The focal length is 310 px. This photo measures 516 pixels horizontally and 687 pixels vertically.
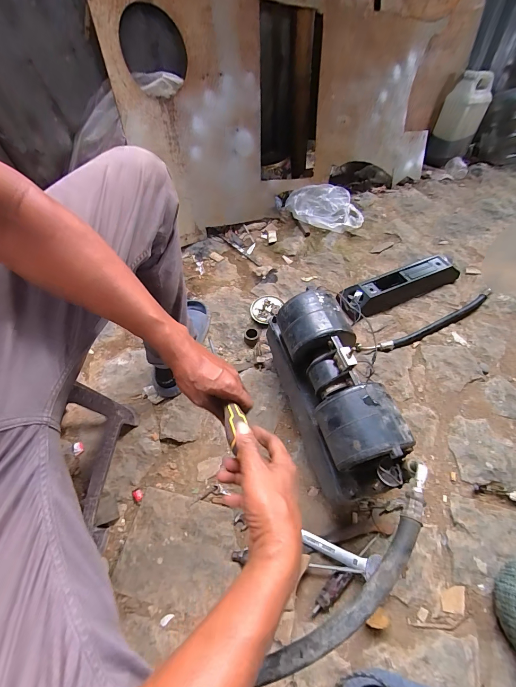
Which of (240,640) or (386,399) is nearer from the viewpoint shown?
(240,640)

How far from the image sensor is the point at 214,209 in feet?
3.54

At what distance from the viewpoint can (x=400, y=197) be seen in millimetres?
1254

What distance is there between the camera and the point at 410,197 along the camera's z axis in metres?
1.25

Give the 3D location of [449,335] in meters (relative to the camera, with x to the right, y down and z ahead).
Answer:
(0.537, -0.022, 0.859)

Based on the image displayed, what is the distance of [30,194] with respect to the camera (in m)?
0.30

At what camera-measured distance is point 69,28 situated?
70.5 centimetres

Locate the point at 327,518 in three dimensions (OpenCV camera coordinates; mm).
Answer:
(145, 362, 634)

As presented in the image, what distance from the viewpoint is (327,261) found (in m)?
1.04

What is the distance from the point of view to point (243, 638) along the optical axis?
0.21 m

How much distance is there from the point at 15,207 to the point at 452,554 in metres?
0.85

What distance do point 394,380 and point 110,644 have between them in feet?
2.39

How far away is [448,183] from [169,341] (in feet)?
4.67

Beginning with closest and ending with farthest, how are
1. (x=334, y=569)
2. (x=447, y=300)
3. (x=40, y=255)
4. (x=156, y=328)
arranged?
(x=40, y=255)
(x=156, y=328)
(x=334, y=569)
(x=447, y=300)

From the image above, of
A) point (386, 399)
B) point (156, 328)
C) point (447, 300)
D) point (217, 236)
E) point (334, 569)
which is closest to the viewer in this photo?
point (156, 328)

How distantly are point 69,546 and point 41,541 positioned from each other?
0.093 feet

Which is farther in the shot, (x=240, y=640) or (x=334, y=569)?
(x=334, y=569)

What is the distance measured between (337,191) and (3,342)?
108.6 cm

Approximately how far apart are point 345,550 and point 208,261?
2.954 feet

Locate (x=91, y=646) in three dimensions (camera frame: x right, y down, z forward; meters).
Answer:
(-0.136, 0.248, 0.250)

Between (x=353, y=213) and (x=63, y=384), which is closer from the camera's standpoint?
(x=63, y=384)

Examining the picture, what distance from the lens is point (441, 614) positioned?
1.782ft

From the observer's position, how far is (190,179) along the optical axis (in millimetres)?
1006
